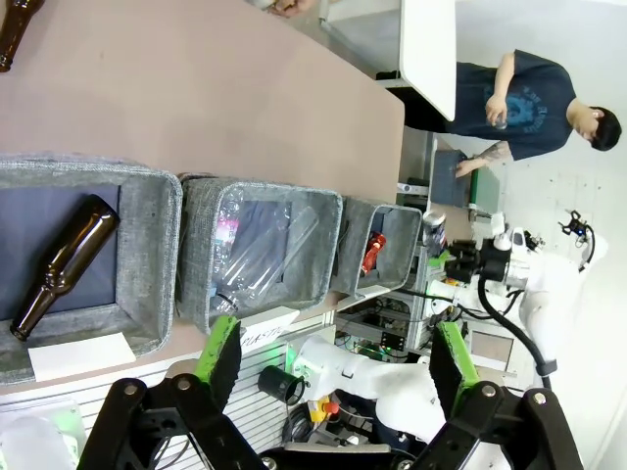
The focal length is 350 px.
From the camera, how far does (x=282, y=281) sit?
24.71 inches

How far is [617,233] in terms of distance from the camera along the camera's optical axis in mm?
1964

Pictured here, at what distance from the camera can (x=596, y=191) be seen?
2.06 m

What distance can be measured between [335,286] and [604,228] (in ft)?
8.12

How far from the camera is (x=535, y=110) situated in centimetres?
118.8

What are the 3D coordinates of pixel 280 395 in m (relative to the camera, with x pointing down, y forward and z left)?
(0.334, 0.784, 0.094)

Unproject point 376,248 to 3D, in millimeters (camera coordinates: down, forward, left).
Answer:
(-13, 856, -137)

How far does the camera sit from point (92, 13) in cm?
27.3

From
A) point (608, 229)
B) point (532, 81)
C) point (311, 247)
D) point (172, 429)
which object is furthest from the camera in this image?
point (608, 229)

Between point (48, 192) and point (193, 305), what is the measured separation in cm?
23.3

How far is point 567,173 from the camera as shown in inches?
86.16

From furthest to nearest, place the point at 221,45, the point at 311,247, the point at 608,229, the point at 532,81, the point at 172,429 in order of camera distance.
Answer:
the point at 608,229
the point at 532,81
the point at 311,247
the point at 221,45
the point at 172,429

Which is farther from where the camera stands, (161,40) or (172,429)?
(161,40)

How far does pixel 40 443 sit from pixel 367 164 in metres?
0.92

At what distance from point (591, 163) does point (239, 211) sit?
2.72 m

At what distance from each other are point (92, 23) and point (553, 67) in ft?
5.09

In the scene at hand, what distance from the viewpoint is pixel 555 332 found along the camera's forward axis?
2.089 ft

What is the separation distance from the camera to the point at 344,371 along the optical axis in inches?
33.22

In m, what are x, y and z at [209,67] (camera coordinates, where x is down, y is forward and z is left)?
(-0.262, 0.434, 0.157)

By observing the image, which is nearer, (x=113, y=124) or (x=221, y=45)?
(x=113, y=124)

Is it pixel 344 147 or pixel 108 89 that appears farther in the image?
pixel 344 147

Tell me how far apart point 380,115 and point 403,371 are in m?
0.65

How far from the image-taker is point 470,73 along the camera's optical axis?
4.283 ft
